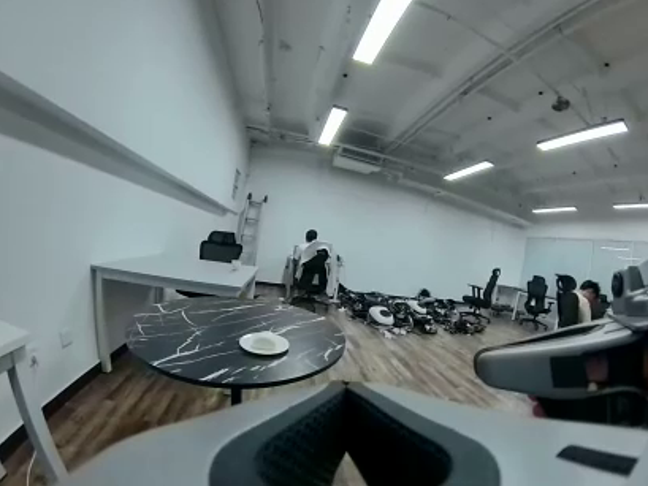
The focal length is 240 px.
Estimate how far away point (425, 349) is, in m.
2.71
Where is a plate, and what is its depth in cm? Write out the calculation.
Position in the image: (263, 344)
Edge pixels: (240, 344), (289, 344)
Apparent size = 289 - 240 = 49 px
True size ≈ 15.2 cm
Depth = focal length × true size / apparent size = 240 × 15.2 / 49 = 74.4 cm
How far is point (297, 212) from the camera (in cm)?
491.4
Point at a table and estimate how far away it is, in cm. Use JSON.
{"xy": [195, 341], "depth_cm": 63.5}
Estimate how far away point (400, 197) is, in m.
5.34
